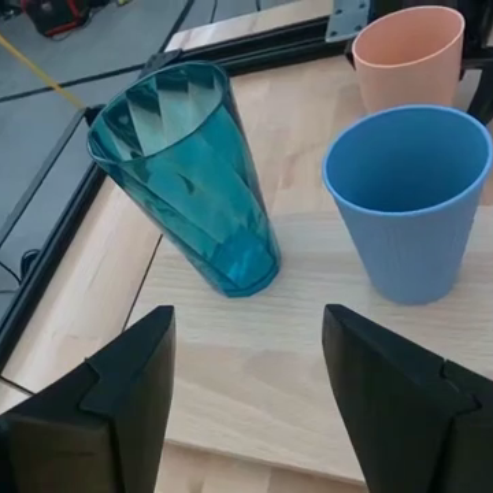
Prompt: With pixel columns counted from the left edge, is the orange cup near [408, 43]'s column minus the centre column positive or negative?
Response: positive

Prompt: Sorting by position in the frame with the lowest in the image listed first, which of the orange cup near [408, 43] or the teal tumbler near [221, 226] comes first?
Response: the teal tumbler

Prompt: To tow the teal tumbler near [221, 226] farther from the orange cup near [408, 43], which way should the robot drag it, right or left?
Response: left

